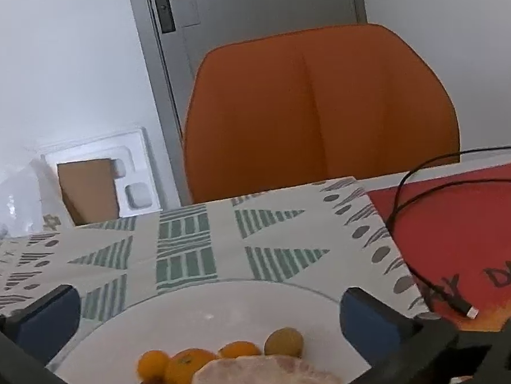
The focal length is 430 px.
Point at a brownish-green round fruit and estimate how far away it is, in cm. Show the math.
Location: (284, 341)
Edges: (265, 340), (304, 343)
Size in the image = √((304 - 265)² + (343 - 340)²) = 39 px
Actual size ≈ 2.5 cm
Depth = focal length · actual size / size in the image = 430 · 2.5 / 39 = 27.6 cm
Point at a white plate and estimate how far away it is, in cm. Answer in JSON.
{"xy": [196, 314], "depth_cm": 29.8}
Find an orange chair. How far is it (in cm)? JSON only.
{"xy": [319, 112], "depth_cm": 74.3}
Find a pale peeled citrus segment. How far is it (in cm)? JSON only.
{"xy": [264, 378], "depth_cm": 21.9}
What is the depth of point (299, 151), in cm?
73.5
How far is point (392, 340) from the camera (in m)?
0.093
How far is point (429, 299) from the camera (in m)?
0.296
